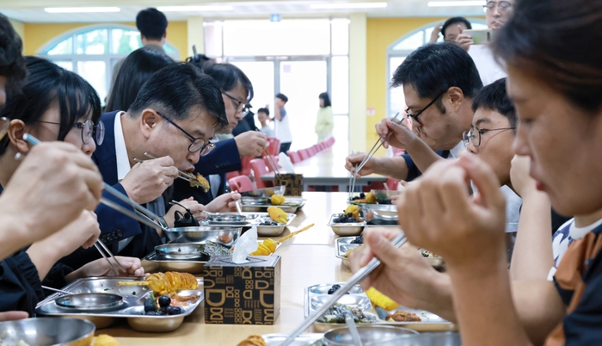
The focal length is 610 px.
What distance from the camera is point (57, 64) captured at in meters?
1.89

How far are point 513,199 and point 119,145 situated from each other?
151 cm

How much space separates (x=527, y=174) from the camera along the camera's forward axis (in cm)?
143

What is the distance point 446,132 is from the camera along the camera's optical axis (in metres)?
2.90

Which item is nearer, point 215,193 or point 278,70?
point 215,193

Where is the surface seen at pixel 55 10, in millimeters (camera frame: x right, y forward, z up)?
(-5085, 12531, 3357)

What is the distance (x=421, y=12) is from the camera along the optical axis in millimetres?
12797

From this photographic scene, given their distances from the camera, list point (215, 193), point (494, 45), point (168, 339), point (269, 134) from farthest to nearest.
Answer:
point (269, 134) > point (215, 193) > point (168, 339) > point (494, 45)

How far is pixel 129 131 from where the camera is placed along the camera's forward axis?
2451 mm

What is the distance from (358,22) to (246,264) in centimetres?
1232

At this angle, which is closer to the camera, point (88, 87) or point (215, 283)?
point (215, 283)

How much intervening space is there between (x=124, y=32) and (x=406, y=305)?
45.5ft

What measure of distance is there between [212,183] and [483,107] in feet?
6.78

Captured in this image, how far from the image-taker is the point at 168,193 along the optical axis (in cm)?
295

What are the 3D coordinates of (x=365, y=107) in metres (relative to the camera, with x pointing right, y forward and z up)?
(1.44, 13.63, 1.48)

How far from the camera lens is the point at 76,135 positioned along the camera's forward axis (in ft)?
6.08

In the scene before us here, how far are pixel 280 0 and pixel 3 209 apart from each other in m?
10.9

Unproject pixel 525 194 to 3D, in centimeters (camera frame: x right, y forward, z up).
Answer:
(52, 142, -5)

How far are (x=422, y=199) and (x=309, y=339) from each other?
2.04ft

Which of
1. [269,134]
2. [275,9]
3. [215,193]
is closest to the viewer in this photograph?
[215,193]

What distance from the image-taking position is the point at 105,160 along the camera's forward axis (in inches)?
94.4

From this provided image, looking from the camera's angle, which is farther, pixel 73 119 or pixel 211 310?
pixel 73 119

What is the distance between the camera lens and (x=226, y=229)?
2.33m
